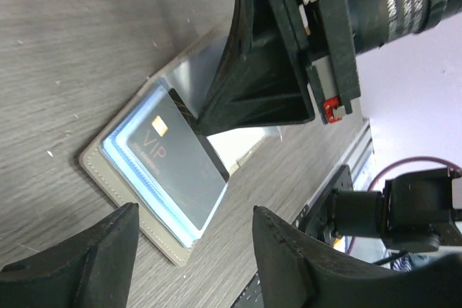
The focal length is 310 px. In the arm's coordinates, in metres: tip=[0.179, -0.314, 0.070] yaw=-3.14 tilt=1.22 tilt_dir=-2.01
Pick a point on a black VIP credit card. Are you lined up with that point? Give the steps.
Black VIP credit card: at (175, 153)
Where the gripper would land, going straight down: (125, 212)
Gap right in the picture ≈ 0.033 m
Gap up in the picture ≈ 0.041 m
Picture right, in the arm's axes = (cos(yaw), sin(yaw)) = (cos(-3.14), sin(-3.14)) = (-1.000, -0.002)
Picture up, in the arm's axes = (-sin(yaw), cos(yaw)) = (0.002, -1.000)
Move = gap right × picture right + gap up × picture up = 0.033 × (-1.000, -0.002) + 0.041 × (0.002, -1.000) = (-0.033, -0.041) m
New position = tip + move = (0.179, -0.314) + (-0.033, -0.041) = (0.146, -0.355) m
Length of the move = √((-0.033)² + (-0.041)²) = 0.053 m
Lined up (within 0.02 m)? 0.053 ≥ 0.02, so no
